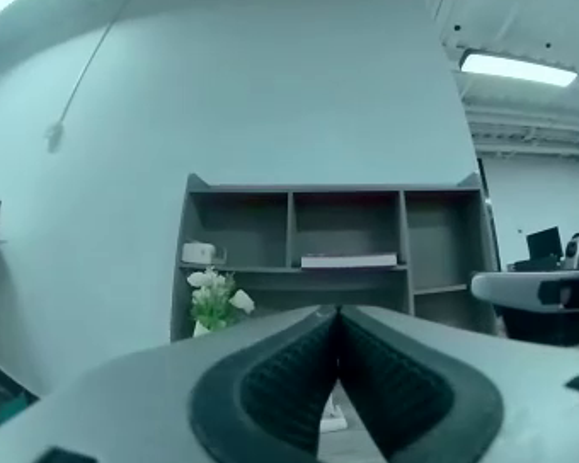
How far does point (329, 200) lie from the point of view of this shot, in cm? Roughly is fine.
76
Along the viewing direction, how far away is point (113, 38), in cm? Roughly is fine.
124
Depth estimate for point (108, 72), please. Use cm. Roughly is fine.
116
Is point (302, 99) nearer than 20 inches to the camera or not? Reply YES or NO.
NO
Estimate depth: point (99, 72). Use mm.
1175
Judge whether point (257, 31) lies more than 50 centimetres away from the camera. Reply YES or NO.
YES
